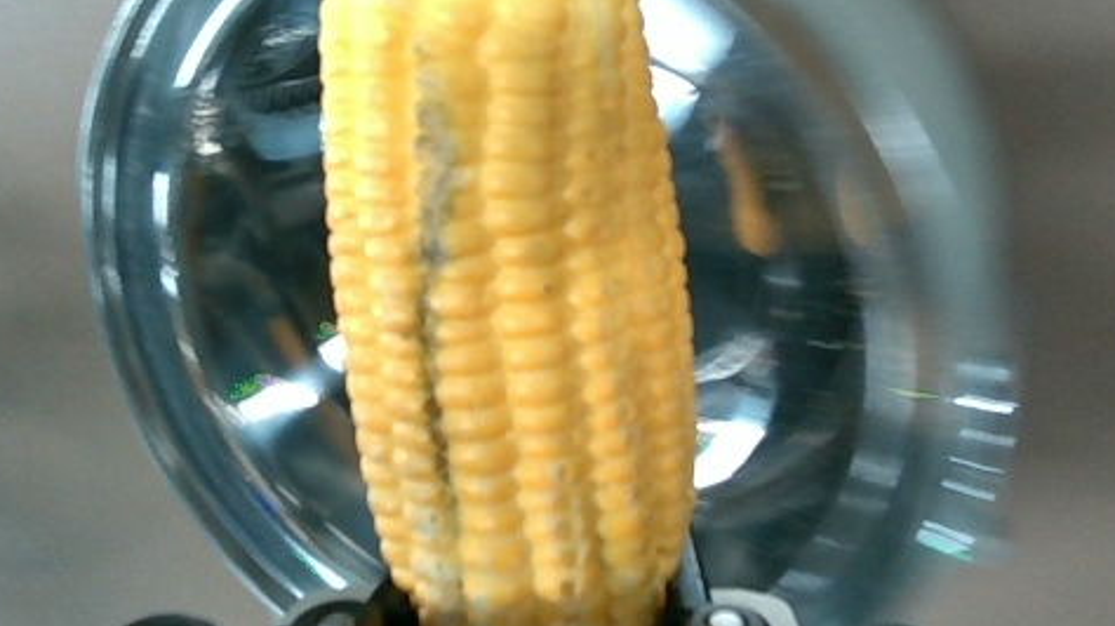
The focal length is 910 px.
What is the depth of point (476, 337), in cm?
11.4
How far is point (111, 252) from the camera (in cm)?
26.4
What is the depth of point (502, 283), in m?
0.113
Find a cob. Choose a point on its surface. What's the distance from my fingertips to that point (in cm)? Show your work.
Where the fingertips would meet: pixel (564, 554), depth ~ 16.4 cm
Cob: pixel (502, 196), depth ~ 11.0 cm
Ahead = object depth - fingertip depth = 11.0 - 16.4 = -5.4 cm
Right of the fingertips ~ -0.4 cm
Down from the fingertips ~ -6.3 cm
Total distance = sqrt(ahead**2 + right**2 + down**2) = sqrt((-5.4)**2 + (-0.4)**2 + (-6.3)**2) = 8.3 cm
